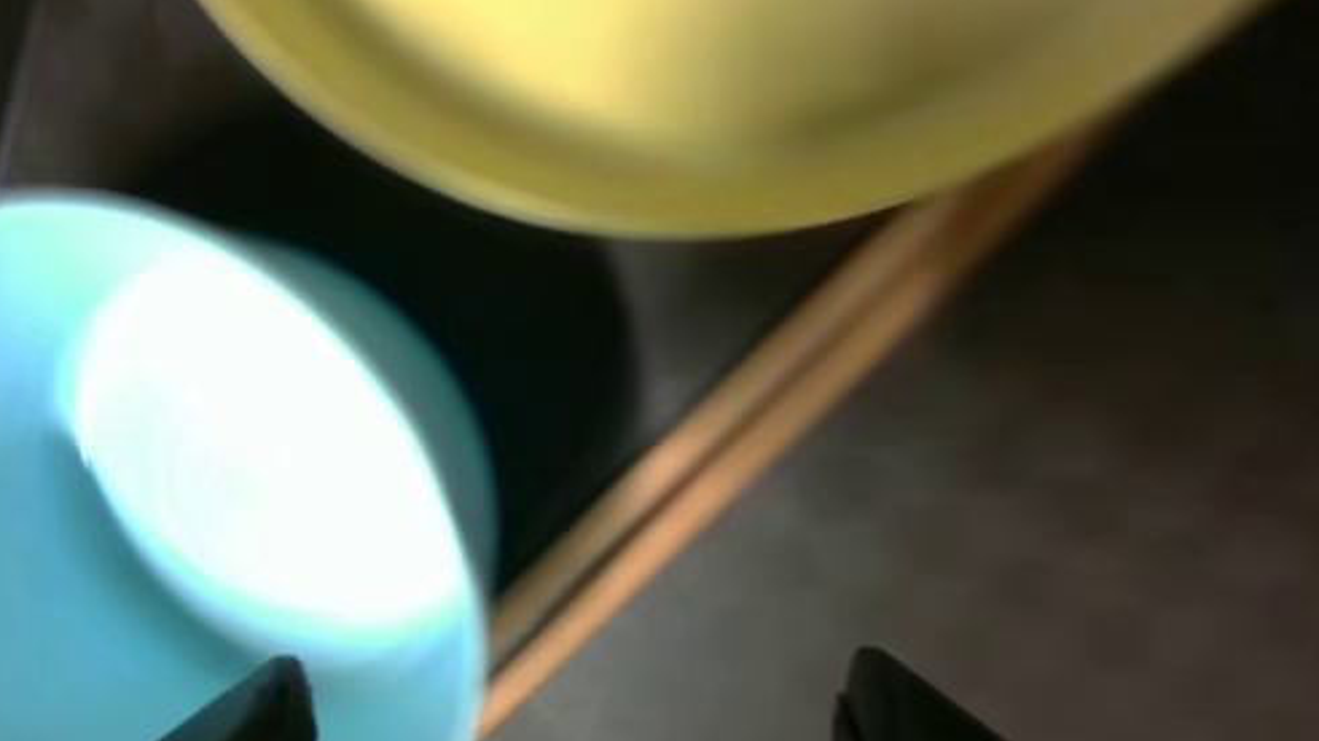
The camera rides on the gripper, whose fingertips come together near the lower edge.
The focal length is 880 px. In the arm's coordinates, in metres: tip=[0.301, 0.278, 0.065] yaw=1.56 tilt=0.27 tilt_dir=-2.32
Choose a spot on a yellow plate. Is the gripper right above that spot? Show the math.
Yellow plate: at (656, 81)
Spot straight below the gripper: (640, 501)
Error right in the picture: about 0.001 m
Error up in the picture: about 0.074 m
Picture right, in the arm's axes = (cos(yaw), sin(yaw)) = (cos(1.56), sin(1.56)) = (0.011, 1.000)
Picture up, in the arm's axes = (-sin(yaw), cos(yaw)) = (-1.000, 0.011)
Move = error right * picture right + error up * picture up = 0.001 * (0.011, 1.000) + 0.074 * (-1.000, 0.011) = (-0.074, 0.002) m
New position = tip + move = (0.301, 0.278) + (-0.074, 0.002) = (0.227, 0.280) m
Length of the move = sqrt((-0.074)^2 + 0.002^2) = 0.074 m
Lined up (within 0.02 m)? 0.074 >= 0.02, so no
